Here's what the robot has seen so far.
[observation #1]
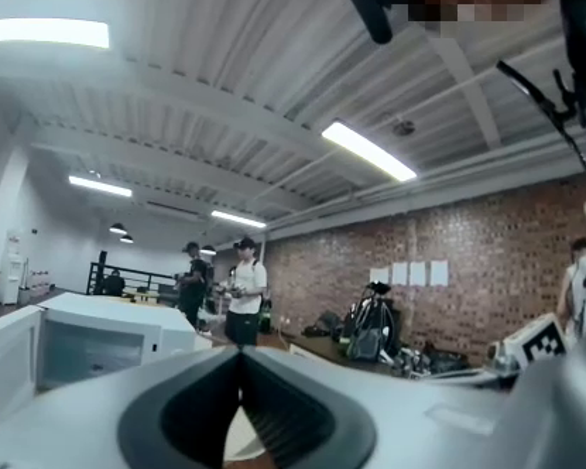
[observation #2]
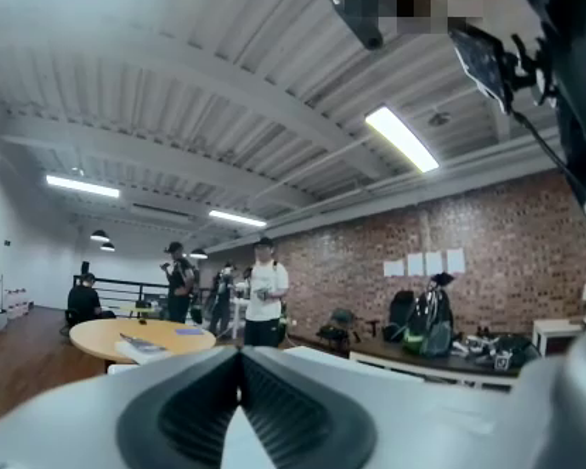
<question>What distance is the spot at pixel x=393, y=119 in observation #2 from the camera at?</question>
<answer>The camera is 4.9 ft from the spot at pixel x=393, y=119 in observation #2.</answer>
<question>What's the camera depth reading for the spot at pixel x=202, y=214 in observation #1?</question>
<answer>Estimated at 15.5 ft.</answer>
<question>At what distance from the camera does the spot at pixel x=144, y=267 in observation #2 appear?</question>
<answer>Roughly 12.6 ft.</answer>
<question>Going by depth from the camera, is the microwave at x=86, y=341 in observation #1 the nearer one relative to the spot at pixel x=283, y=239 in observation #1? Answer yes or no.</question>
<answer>Yes.</answer>
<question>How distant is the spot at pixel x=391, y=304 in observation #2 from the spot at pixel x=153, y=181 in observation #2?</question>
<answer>I get 14.6 ft.</answer>
